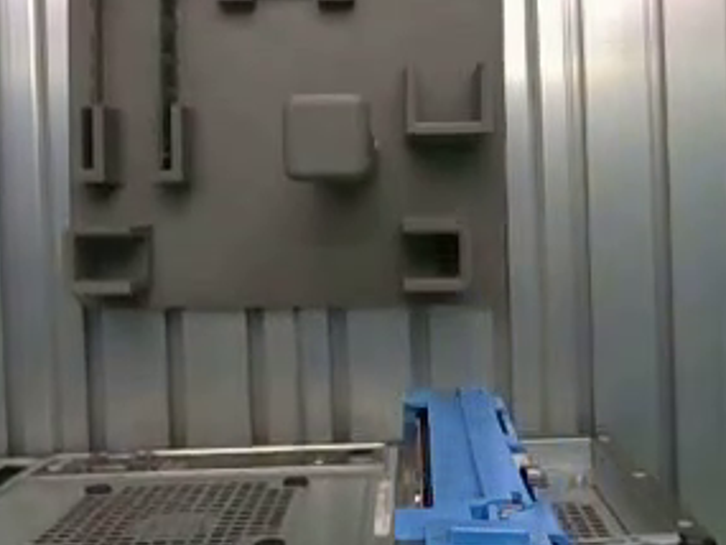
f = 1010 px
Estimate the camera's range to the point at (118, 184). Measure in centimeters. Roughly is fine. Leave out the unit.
48

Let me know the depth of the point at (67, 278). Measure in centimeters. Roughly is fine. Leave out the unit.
45

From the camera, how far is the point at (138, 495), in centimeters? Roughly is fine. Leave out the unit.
41

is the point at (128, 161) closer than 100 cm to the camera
Yep.

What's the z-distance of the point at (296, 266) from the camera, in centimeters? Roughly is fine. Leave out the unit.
49

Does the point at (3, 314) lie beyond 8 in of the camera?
Yep.

